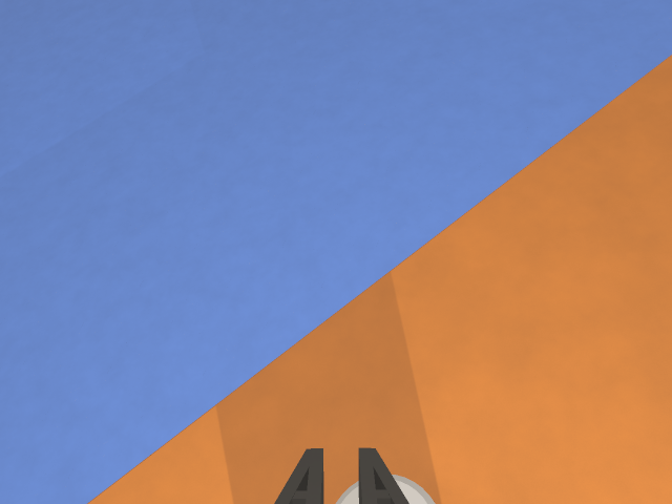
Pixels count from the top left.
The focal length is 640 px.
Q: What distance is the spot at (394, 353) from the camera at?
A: 55.3 centimetres
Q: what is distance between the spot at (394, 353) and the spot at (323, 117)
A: 136.7 centimetres
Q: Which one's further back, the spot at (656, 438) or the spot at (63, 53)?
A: the spot at (63, 53)
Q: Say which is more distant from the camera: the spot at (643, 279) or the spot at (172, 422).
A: the spot at (172, 422)
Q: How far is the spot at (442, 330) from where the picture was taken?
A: 55.6 centimetres
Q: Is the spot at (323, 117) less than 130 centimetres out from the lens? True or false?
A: false
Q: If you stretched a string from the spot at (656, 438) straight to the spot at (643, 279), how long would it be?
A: 14.0 centimetres
